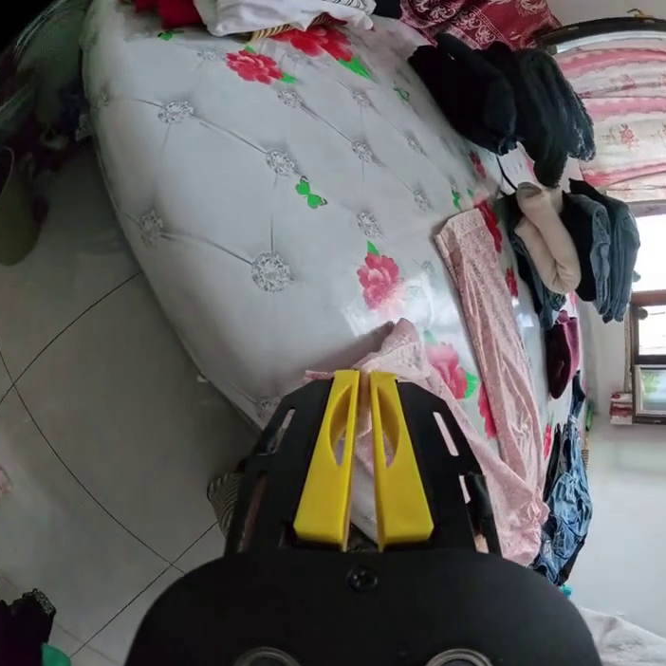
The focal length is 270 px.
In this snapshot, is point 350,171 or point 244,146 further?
point 350,171

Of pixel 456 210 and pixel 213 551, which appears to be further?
pixel 213 551

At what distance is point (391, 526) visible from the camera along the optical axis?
0.055 metres

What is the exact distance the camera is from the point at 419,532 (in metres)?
0.052

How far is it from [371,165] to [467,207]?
26.2 cm

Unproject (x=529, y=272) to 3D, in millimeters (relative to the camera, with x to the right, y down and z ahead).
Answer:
(535, -187, 610)

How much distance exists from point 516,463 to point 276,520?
640 millimetres

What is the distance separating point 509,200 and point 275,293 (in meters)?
0.789

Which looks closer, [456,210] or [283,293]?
[283,293]

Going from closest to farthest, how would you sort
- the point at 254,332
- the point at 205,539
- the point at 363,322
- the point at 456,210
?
the point at 254,332
the point at 363,322
the point at 456,210
the point at 205,539

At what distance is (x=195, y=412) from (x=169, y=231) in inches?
32.97

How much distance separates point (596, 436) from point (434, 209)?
2.577 meters

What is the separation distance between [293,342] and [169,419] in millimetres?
840

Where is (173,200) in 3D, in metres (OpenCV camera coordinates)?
(-0.137, -0.115, 0.195)

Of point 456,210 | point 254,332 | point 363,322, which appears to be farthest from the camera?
point 456,210

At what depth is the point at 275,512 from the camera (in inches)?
2.38

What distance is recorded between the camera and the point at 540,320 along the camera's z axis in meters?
0.686

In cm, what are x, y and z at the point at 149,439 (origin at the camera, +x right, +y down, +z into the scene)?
(-65.0, 33.8, 76.5)

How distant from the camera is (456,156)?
0.492 m

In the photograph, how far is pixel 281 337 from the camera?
232 mm

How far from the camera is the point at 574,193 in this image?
524 millimetres

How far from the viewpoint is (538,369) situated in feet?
2.107

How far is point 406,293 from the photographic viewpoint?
1.092 feet
